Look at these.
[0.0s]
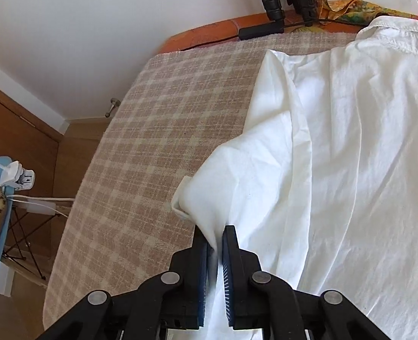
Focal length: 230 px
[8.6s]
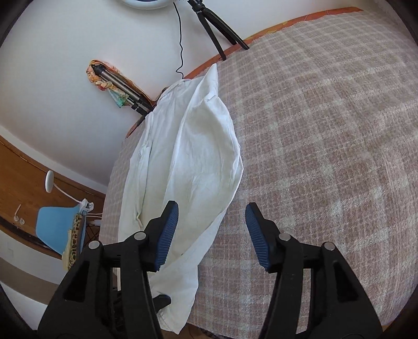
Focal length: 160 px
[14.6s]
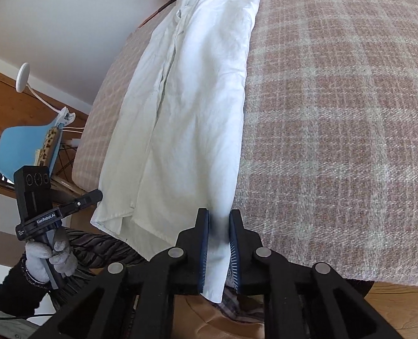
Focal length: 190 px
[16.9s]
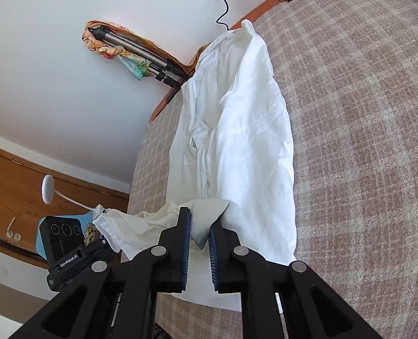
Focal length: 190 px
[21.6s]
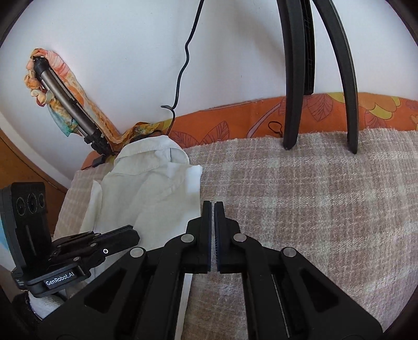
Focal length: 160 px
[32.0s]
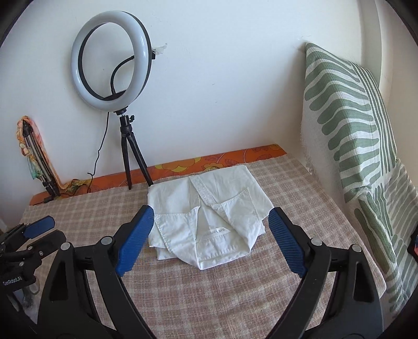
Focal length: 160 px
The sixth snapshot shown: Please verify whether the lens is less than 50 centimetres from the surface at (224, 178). Yep
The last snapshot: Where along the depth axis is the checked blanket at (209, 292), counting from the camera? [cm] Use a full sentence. The checked blanket at (209, 292) lies at roughly 21.2 centimetres from the camera.
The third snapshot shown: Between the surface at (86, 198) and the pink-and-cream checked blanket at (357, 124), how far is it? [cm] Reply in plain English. Straight-line distance, the pink-and-cream checked blanket at (357, 124) to the surface at (86, 198): 31.1 centimetres.
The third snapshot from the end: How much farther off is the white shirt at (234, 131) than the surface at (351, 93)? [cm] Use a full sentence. The white shirt at (234, 131) is farther from the camera than the surface at (351, 93) by 7.1 centimetres.
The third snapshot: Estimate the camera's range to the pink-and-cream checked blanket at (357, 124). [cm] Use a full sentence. The camera depth at the pink-and-cream checked blanket at (357, 124) is 9.4 centimetres.
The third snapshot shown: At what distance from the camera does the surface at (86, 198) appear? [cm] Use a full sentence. The range from the camera to the surface at (86, 198) is 23.6 centimetres.
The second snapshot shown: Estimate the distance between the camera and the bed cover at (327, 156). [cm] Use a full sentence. Along the camera's viewing axis, the bed cover at (327, 156) is 12.6 centimetres out.
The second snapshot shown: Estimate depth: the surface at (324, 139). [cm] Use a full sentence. In camera coordinates, the surface at (324, 139) has a depth of 13.3 centimetres.
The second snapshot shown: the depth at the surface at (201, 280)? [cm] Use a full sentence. The image puts the surface at (201, 280) at a depth of 15.6 centimetres.
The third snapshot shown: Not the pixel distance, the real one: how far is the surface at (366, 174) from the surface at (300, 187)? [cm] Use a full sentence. The direct distance between the surface at (366, 174) and the surface at (300, 187) works out to 4.3 centimetres.
